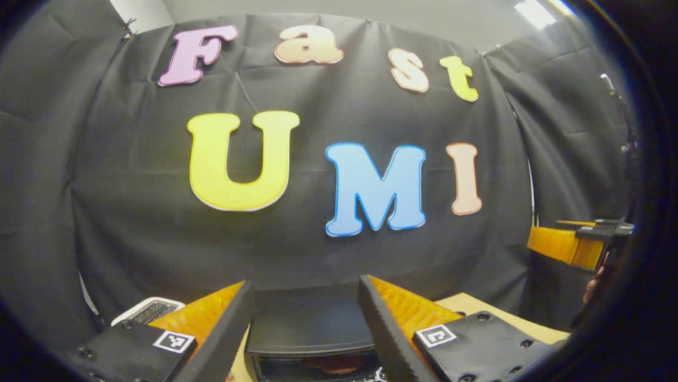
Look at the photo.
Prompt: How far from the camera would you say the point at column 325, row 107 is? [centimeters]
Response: Around 69.9 centimetres

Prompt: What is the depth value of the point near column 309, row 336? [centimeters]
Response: Around 34.8 centimetres

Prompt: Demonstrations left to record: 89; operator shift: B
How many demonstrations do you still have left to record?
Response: I have 89 demonstrations left to record.

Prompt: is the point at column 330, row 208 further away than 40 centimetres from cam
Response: Yep

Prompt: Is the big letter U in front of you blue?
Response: No, it's yellow.

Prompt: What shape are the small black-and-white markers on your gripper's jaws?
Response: Square

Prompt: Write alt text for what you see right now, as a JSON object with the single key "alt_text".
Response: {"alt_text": "Fisheye view past two gripper jaws toward a black cloth backdrop with colorful letters spelling Fast UMI"}

